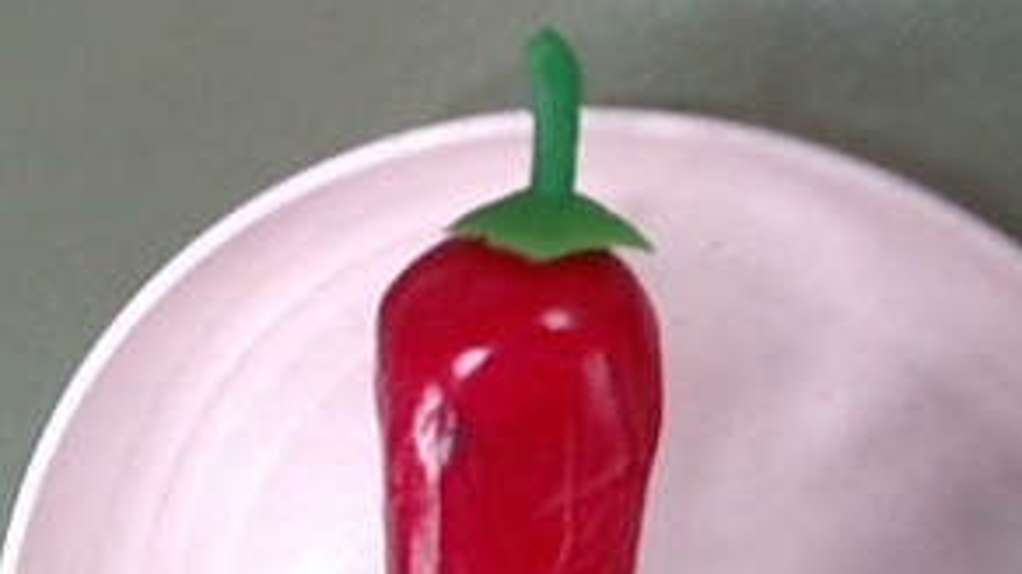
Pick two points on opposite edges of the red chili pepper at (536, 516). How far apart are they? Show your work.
Physical size ≈ 2.6 cm
Opposite edges: (386, 516), (642, 516)
Size in the image = 642 - 386 = 256 px
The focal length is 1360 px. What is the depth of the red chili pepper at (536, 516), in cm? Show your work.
Depth = focal length × physical size / size in the image = 1360 × 2.6 / 256 = 13.8 cm
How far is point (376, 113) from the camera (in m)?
0.219
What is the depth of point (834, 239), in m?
0.190
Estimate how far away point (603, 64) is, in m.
0.209
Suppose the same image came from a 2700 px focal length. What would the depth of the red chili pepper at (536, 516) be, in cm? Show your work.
Depth = focal length × physical size / size in the image = 2700 × 2.6 / 256 = 27.4 cm
